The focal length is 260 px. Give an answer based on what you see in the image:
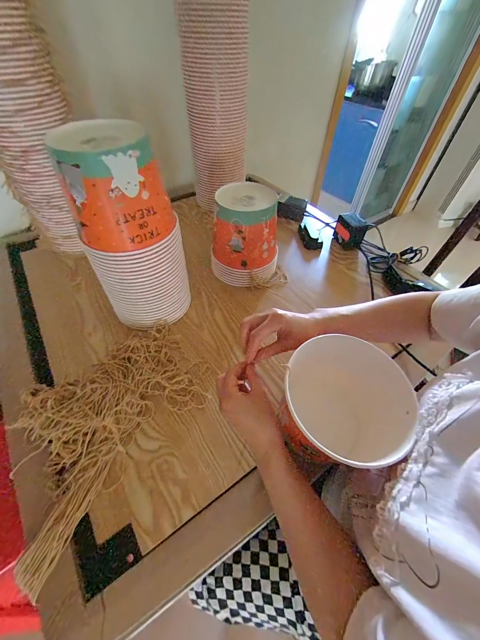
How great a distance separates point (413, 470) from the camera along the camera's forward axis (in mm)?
267

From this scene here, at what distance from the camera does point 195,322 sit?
553 mm

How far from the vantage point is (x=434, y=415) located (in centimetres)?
29.3

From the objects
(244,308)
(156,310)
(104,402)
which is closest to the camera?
(104,402)

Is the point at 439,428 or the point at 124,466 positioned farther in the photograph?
the point at 124,466

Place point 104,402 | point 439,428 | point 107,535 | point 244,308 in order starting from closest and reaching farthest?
1. point 439,428
2. point 107,535
3. point 104,402
4. point 244,308

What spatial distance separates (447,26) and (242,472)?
262.3 centimetres

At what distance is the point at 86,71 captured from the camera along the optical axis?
77.0 centimetres

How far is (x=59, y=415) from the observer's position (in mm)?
383

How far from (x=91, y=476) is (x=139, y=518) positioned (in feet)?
0.283

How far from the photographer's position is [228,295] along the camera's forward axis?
23.94 inches

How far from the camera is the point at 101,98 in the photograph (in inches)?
32.91

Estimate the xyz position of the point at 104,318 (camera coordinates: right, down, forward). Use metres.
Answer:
(-0.289, -0.004, 0.558)

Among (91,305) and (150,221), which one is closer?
(150,221)

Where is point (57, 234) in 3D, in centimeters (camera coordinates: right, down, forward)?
(-45.5, -21.3, 64.9)

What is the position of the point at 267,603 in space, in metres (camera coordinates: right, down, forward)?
(0.043, 0.450, 0.413)

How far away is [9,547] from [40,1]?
1.252 meters

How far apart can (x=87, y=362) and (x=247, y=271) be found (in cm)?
37.5

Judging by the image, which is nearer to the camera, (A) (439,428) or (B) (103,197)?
(A) (439,428)

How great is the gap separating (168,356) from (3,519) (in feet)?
1.664

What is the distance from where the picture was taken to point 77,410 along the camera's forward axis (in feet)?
1.288

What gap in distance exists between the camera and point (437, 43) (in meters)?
1.598

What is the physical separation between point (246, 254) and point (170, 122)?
0.639 metres
